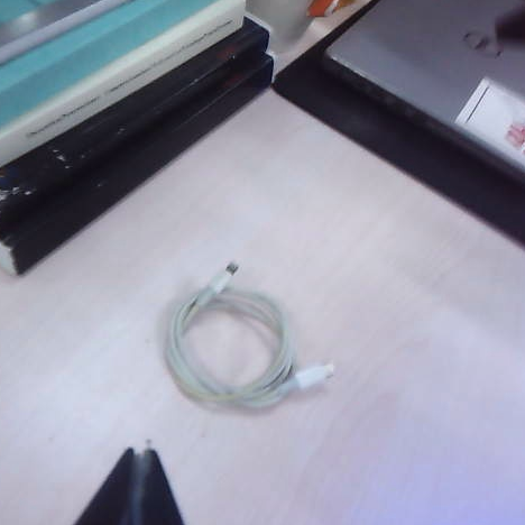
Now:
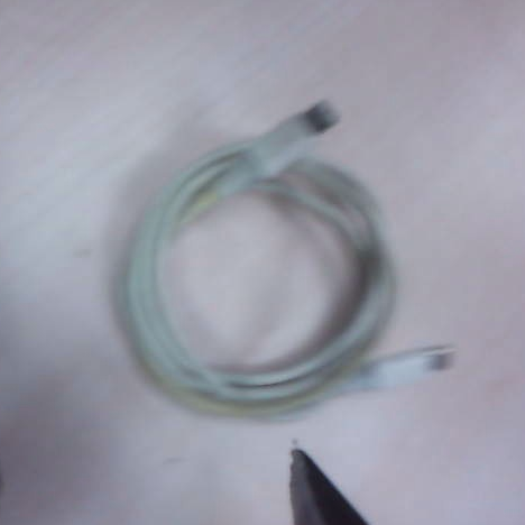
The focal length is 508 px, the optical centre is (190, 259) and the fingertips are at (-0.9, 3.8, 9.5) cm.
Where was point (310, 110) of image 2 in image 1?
[228, 265]
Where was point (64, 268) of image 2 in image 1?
[139, 347]
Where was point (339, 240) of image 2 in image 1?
[266, 326]
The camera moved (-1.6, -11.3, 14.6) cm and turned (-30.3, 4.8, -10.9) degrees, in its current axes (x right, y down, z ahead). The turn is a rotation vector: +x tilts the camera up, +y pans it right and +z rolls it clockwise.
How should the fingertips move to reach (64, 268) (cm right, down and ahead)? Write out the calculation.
Same point in image 1: (139, 347)
Lens distortion: small
Without the rotation = (139, 347) rotated by (30.3, -4.8, 10.9) degrees = (101, 53)
Disparity in y = 53 − 268 = -215 px
Pixels from centre = 53 − 259 = -206 px
Depth = (focal length × move down − pixels from centre × move ahead) ÷ disparity = (508 × (-11.3) − (-206) × 14.6) ÷ (-215) = (-5740.4 − (-3007.6)) ÷ (-215) = -2732.8 ÷ (-215) = 12.7 cm
Right of the camera = (x − centre x) × depth ÷ focal length = (64 − 190) × 12.7 ÷ 508 = -3.1 cm
Down from the camera = (y − centre y) × depth ÷ focal length = (268 − 259) × 12.7 ÷ 508 = 0.2 cm
From the fingertips = (right, down, depth) − fingertips = (-3.1, 0.2, 12.7) − (-0.9, 3.8, 9.5) = (-2.2, -3.6, 3.2) cm
If I closed now, would that point be between the fingertips? no
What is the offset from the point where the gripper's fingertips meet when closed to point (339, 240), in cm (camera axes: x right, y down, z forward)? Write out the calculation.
Same point in image 1: (266, 326)
Lens distortion: small
Without the rotation = (266, 326) rotated by (30.3, -4.8, 10.9) degrees = (238, 58)
Disparity in y = 58 − 240 = -182 px
Pixels from centre = 58 − 259 = -201 px
Depth = (focal length × move down − pixels from centre × move ahead) ÷ disparity = (508 × (-11.3) − (-201) × 14.6) ÷ (-182) = (-5740.4 − (-2934.6)) ÷ (-182) = -2805.8 ÷ (-182) = 15.4 cm
Right of the camera = (x − centre x) × depth ÷ focal length = (339 − 190) × 15.4 ÷ 508 = 4.5 cm
Down from the camera = (y − centre y) × depth ÷ focal length = (240 − 259) × 15.4 ÷ 508 = -0.6 cm
From the fingertips = (right, down, depth) − fingertips = (4.5, -0.6, 15.4) − (-0.9, 3.8, 9.5) = (5.4, -4.4, 5.9) cm
If I closed now, would that point be between the fingertips? no
